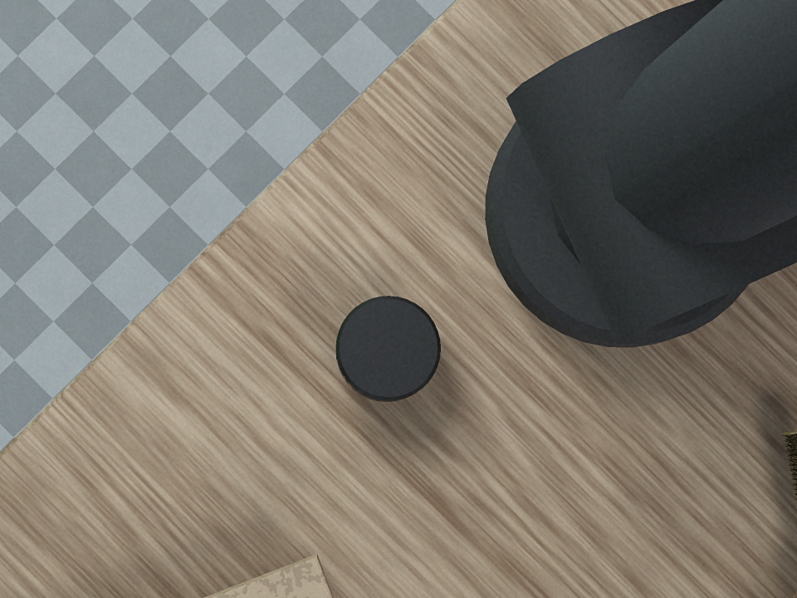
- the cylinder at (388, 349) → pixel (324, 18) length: 69.9 cm
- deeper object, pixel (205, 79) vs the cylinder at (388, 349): pixel (205, 79)
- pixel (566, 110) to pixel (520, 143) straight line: 11.0 cm
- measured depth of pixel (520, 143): 70.7 cm
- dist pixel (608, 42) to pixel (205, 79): 80.6 cm
